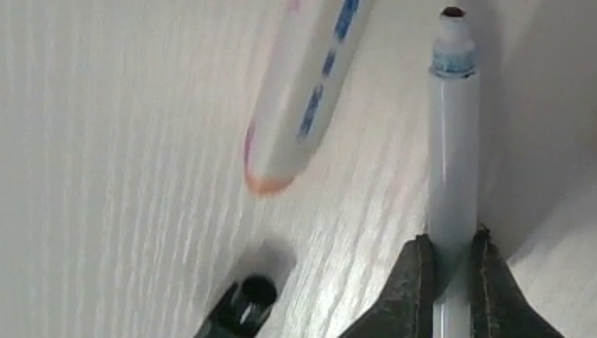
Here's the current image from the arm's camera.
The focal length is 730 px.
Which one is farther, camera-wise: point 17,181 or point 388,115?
Point 17,181

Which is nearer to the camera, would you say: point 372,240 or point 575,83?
Point 575,83

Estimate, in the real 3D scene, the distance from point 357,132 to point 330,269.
3.9 cm

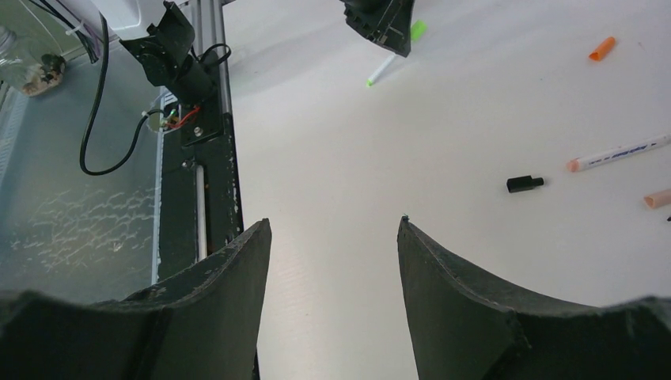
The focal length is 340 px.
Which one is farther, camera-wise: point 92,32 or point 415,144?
Point 92,32

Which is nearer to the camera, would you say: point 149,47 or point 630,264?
Point 630,264

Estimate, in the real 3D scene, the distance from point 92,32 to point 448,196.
80.4 cm

